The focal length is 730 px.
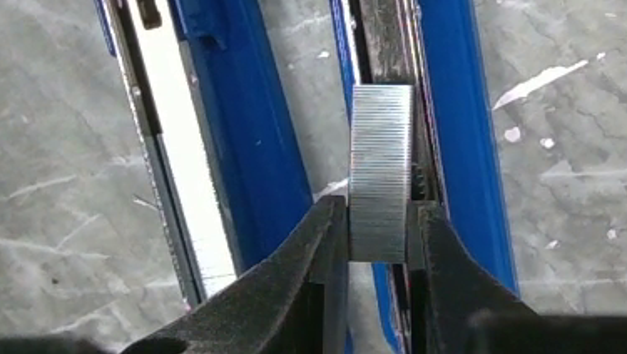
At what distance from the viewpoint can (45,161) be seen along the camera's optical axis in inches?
8.51

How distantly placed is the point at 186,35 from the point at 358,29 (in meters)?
0.040

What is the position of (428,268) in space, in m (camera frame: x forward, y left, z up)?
(0.101, -0.016, -0.013)

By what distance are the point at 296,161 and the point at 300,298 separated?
0.334 ft

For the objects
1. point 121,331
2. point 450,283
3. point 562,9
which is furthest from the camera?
point 121,331

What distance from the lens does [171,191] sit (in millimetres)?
177

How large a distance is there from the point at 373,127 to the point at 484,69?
0.043 meters

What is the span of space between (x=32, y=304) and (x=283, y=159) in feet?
0.314

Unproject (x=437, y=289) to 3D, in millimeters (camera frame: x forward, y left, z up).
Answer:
(93, -16, -14)

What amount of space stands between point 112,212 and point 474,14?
11.5 centimetres

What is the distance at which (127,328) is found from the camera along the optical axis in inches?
8.82

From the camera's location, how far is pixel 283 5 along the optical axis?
0.607 feet

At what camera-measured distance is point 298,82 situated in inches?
7.46

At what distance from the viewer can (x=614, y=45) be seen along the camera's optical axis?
16.5 cm

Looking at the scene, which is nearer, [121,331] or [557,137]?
[557,137]

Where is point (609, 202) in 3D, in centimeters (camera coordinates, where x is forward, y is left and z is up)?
(17.6, -7.5, -0.7)

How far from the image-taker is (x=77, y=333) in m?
0.230

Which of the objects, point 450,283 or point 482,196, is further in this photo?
point 482,196

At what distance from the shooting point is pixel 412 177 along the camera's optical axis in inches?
6.01

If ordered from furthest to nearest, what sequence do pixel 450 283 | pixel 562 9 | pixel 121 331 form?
pixel 121 331, pixel 562 9, pixel 450 283

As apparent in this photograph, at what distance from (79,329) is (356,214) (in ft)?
0.386

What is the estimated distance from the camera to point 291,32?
18.6 centimetres

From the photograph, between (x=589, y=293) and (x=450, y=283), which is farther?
(x=589, y=293)
